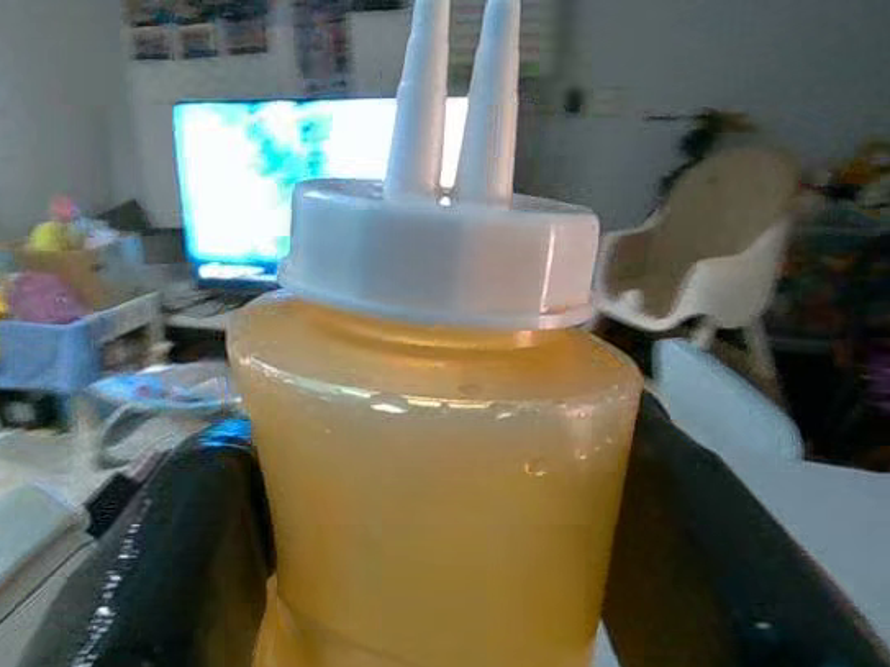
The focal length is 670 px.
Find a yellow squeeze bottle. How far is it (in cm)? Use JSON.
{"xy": [445, 430], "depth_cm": 6.4}
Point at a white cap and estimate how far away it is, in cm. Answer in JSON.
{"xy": [485, 254], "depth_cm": 6.3}
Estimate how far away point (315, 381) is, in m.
0.07
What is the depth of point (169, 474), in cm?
7.3
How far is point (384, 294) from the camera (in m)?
0.07
